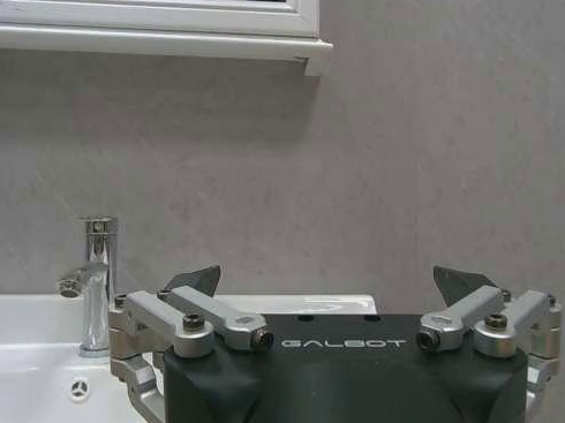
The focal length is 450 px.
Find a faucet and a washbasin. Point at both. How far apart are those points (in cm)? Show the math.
Faucet: pixel (92, 272), depth ≈ 58.1 cm
Washbasin: pixel (17, 382), depth ≈ 55.1 cm
Gap in the image plane ≈ 15.2 cm
Depth gap = 58.1 − 55.1 = 3.0 cm
Straight-line distance = √(gap in the image plane² + depth gap²) = √(15.2² + 3.0²) = 15.5 cm
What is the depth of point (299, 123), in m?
0.737
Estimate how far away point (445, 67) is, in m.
0.768
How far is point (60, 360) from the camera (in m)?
0.593
